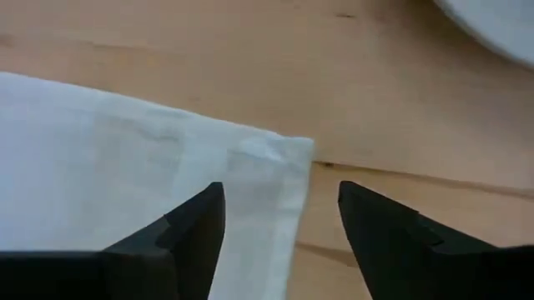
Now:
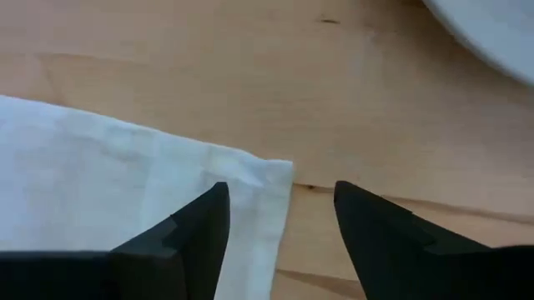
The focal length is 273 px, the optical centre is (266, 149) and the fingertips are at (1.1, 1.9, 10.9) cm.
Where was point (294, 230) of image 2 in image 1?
[313, 205]
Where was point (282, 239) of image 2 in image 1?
[301, 214]
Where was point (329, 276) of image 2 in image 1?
[346, 250]
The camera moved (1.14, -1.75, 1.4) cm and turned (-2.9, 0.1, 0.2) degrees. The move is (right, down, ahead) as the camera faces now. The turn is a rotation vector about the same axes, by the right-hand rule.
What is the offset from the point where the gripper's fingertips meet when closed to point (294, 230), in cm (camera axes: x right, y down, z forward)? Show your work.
Match in image 1: (313, 205)
Lens distortion: small
With the camera's turn undone = (313, 205) rotated by (2.9, -0.1, -0.2) degrees = (312, 191)
Disparity in y = 191 - 230 = -39 px
Pixels from centre = 191 - 149 = 42 px
Depth = (focal length * move down - pixels from centre * move ahead) / disparity = (273 * (-1.75) - 42 * 1.4) / (-39) = (-477.75 - 58.8) / (-39) = -536.55 / (-39) = 13.8 cm
Right of the camera = (x - centre x) * depth / focal length = (294 - 266) * 13.8 / 273 = 1.4 cm
Down from the camera = (y - centre y) * depth / focal length = (230 - 149) * 13.8 / 273 = 4.1 cm
From the fingertips = (right, down, depth) - fingertips = (1.4, 4.1, 13.8) - (1.1, 1.9, 10.9) = (0.3, 2.2, 2.9) cm
Between the fingers? no
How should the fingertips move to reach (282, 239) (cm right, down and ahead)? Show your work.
Match in image 1: (301, 214)
Lens distortion: small
With the camera's turn undone = (301, 214) rotated by (2.9, -0.1, -0.2) degrees = (300, 199)
Disparity in y = 199 - 239 = -40 px
Pixels from centre = 199 - 149 = 50 px
Depth = (focal length * move down - pixels from centre * move ahead) / disparity = (273 * (-1.75) - 50 * 1.4) / (-40) = (-477.75 - 70) / (-40) = -547.75 / (-40) = 13.7 cm
Right of the camera = (x - centre x) * depth / focal length = (282 - 266) * 13.7 / 273 = 0.8 cm
Down from the camera = (y - centre y) * depth / focal length = (239 - 149) * 13.7 / 273 = 4.5 cm
From the fingertips = (right, down, depth) - fingertips = (0.8, 4.5, 13.7) - (1.1, 1.9, 10.9) = (-0.3, 2.6, 2.8) cm
Between the fingers? no
